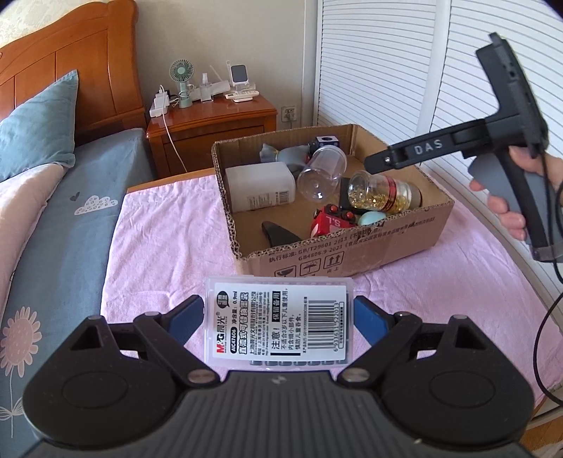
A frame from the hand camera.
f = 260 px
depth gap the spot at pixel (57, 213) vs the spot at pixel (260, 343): 0.383 m.
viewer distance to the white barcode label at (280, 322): 0.136 m.
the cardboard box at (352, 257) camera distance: 0.252 m.
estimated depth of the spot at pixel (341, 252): 0.240 m.
